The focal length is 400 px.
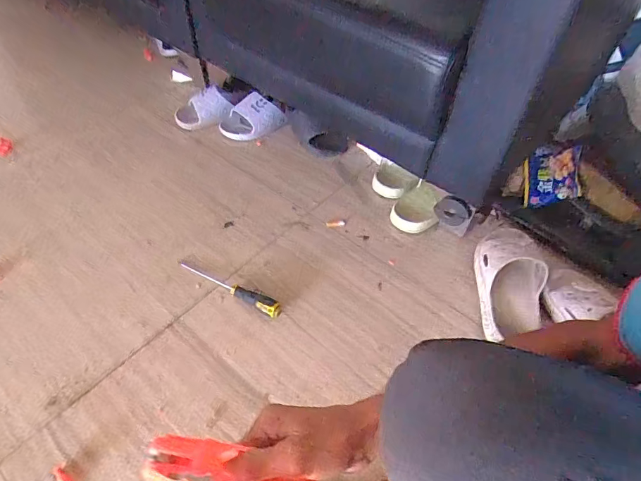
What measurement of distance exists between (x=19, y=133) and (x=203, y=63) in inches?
17.80

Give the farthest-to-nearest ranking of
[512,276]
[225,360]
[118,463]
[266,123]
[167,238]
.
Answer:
[266,123] > [167,238] > [512,276] > [225,360] > [118,463]

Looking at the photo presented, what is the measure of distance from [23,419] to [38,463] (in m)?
0.069

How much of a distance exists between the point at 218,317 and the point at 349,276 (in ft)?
0.760

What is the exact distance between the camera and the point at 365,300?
67.2 centimetres

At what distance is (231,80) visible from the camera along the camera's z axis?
3.190 ft

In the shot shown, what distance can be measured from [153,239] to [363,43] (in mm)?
496

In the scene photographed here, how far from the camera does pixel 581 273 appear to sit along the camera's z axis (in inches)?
27.05

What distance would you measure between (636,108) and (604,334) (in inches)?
25.31

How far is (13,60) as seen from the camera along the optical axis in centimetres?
110.0

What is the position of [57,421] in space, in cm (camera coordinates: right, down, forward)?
(-35.4, 24.3, 53.6)

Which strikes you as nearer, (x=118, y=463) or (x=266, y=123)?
(x=118, y=463)

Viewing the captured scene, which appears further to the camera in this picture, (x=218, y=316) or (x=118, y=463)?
(x=218, y=316)

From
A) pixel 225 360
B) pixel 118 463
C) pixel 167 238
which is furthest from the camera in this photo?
pixel 167 238

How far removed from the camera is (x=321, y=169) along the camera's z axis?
2.875 feet

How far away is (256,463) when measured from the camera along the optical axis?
11.46 inches

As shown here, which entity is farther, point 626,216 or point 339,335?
point 626,216

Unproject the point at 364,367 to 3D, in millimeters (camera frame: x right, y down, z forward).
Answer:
(66, 190, 596)

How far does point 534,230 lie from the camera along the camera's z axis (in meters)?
0.773

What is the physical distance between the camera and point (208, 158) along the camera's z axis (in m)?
0.896

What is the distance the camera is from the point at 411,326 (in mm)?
646

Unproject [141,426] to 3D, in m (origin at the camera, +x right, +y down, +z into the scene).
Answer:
(-0.238, 0.248, 0.532)

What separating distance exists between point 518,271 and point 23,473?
0.764 m
